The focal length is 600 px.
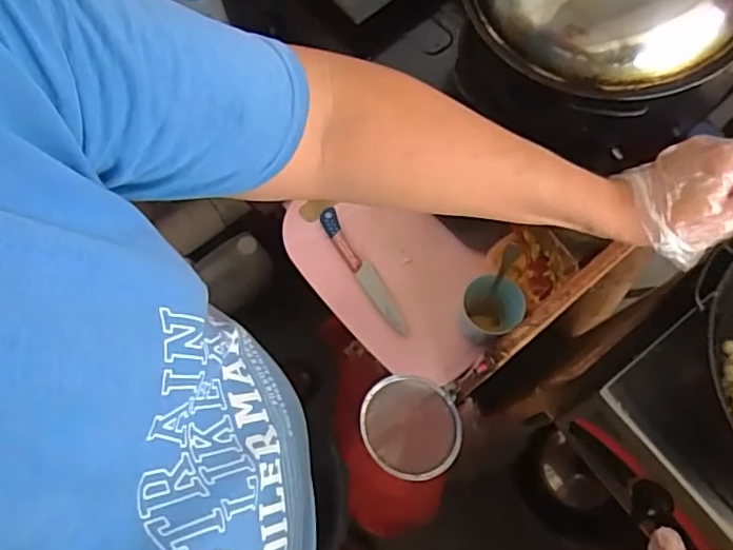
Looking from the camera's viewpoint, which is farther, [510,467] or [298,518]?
[510,467]

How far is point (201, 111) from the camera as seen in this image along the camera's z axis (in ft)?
1.00

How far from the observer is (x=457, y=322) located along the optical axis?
800 mm

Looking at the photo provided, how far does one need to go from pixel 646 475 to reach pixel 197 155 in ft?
2.15

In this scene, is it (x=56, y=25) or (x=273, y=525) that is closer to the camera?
(x=56, y=25)

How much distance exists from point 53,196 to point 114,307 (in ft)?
0.18

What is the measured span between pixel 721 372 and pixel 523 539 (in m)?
0.68

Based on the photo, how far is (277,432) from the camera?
1.383ft

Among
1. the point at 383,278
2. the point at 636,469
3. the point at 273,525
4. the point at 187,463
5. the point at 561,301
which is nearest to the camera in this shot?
the point at 187,463

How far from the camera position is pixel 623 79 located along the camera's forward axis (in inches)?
24.66

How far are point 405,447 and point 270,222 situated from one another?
2.701 feet

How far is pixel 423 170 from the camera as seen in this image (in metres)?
0.42

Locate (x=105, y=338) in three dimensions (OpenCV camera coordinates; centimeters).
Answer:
(-11.4, 2.8, 26.5)

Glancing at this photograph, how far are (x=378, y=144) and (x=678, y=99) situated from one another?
1.754 feet

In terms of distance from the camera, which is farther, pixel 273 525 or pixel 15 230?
pixel 273 525

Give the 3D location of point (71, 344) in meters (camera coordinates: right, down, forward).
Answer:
(-0.121, 0.028, 0.248)

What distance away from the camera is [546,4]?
656mm

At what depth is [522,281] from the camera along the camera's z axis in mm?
816

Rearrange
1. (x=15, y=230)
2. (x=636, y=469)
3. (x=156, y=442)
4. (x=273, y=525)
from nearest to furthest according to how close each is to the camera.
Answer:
(x=15, y=230) < (x=156, y=442) < (x=273, y=525) < (x=636, y=469)

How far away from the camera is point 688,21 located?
630mm

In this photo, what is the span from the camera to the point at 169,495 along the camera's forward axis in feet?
1.01

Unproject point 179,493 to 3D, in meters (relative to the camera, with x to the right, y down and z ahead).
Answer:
(-0.098, 0.114, 0.315)

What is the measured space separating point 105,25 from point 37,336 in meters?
0.14
